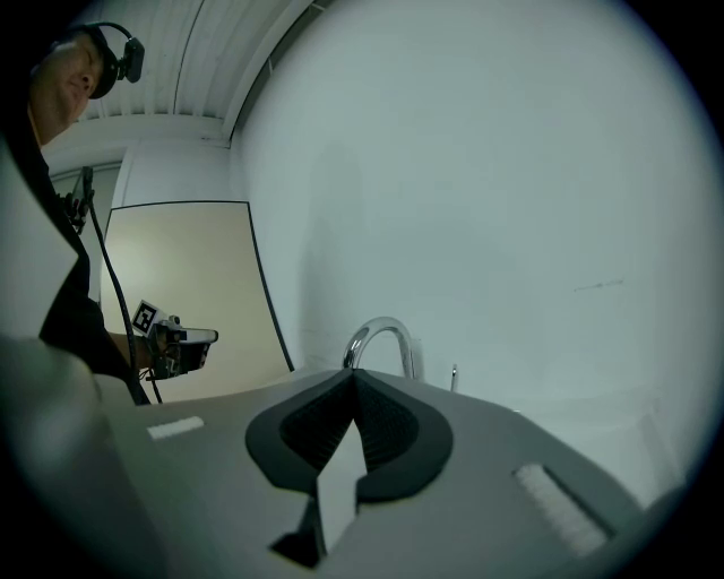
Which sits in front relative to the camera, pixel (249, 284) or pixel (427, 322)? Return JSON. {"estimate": "pixel (427, 322)"}
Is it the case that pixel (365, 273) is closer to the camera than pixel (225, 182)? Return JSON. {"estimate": true}
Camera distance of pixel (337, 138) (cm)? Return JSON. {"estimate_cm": 41.1}
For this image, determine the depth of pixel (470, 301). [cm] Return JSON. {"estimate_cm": 27.6}
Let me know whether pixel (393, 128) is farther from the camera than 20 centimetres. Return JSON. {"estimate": true}
